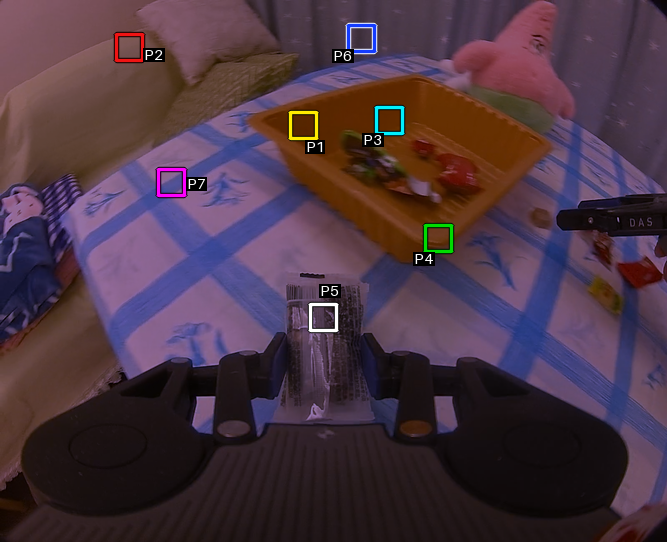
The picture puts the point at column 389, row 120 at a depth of 363 mm.
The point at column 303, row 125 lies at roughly 294 mm from the camera.
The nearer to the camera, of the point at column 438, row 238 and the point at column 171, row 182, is the point at column 438, row 238.
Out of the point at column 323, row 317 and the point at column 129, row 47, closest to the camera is the point at column 323, row 317.
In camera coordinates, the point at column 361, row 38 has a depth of 795 mm.
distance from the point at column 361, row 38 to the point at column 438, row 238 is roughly 942 mm
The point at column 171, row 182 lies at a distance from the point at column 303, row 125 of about 155 mm.
